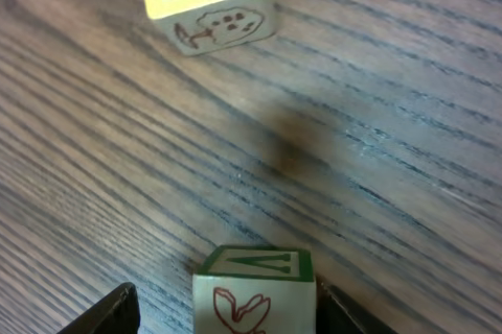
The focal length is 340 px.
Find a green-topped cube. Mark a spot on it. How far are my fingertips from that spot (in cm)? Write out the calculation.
Where the fingertips would meet: at (225, 302), depth ≈ 9.5 cm
Green-topped cube: at (254, 304), depth ≈ 8.0 cm
Forward = object depth - fingertip depth = 8.0 - 9.5 = -1.5 cm
Right of the fingertips ≈ 0.7 cm
Down from the fingertips ≈ -0.5 cm
Total distance = √(forward² + right² + down²) = √((-1.5)² + 0.7² + (-0.5)²) = 1.7 cm
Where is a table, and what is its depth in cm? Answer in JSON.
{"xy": [19, 148], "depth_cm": 12.8}
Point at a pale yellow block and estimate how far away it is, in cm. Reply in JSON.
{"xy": [207, 16], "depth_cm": 8.6}
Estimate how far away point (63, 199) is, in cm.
12.5
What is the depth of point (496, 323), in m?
0.10
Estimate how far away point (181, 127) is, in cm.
11.5
